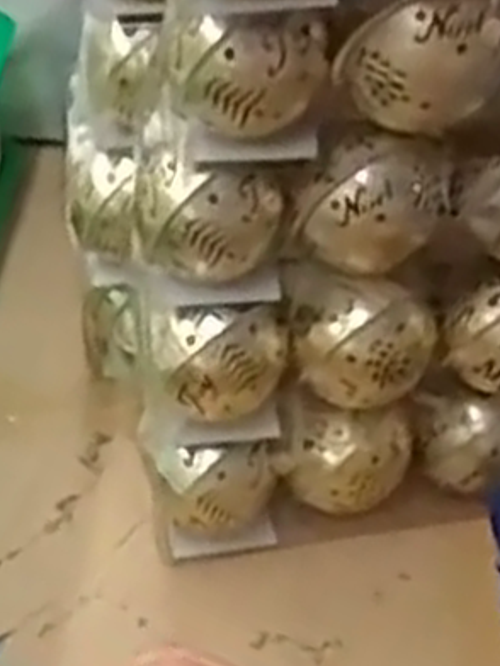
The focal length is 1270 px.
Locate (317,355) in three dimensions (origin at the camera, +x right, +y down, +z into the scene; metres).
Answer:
(0.025, 0.009, 0.494)

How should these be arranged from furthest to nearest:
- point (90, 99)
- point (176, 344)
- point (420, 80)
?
point (90, 99) → point (176, 344) → point (420, 80)

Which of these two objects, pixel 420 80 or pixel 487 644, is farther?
pixel 487 644

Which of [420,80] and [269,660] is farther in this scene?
[269,660]

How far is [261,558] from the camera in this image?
1.732ft

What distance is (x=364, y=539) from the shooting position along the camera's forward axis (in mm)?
532

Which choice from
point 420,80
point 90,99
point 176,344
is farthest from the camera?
point 90,99

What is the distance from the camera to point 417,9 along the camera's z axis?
41.6 centimetres

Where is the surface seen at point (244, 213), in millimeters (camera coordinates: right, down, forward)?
(-3, -41, 456)

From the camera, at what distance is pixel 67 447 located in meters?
0.588

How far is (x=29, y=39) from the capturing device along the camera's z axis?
0.741m

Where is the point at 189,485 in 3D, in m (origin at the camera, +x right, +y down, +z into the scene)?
(-0.024, 0.061, 0.507)

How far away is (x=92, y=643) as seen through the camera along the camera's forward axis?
49.7 cm

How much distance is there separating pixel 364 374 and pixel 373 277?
0.036 m

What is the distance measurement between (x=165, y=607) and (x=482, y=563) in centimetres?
13.0

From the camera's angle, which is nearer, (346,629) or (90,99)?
(346,629)

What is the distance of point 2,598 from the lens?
511 millimetres

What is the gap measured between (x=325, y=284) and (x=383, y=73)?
8.8 centimetres

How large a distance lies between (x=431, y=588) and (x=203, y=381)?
4.96 inches

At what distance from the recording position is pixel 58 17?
0.731 meters

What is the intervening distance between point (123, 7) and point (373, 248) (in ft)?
0.506

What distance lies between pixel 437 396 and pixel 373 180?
0.111m

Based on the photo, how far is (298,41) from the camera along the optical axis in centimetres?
42.5
